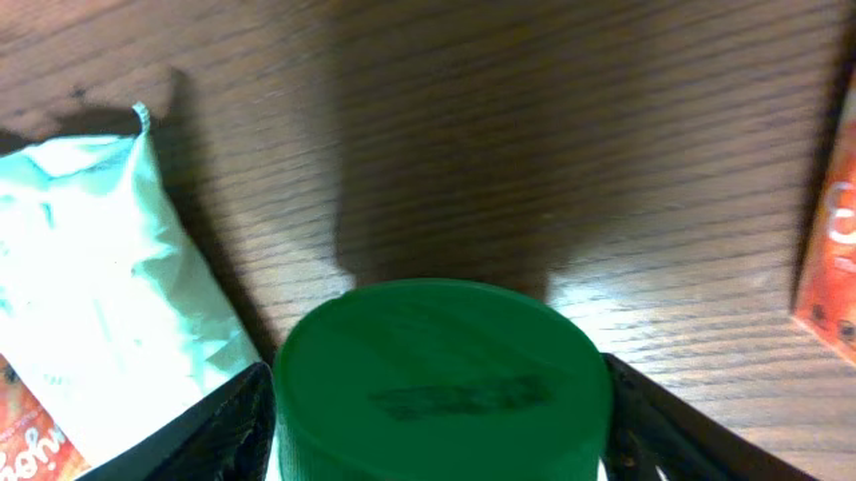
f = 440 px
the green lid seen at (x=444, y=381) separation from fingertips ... 18 mm
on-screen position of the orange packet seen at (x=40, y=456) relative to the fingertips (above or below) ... below
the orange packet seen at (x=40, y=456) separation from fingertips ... 131 mm
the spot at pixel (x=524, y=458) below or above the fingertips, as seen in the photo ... below
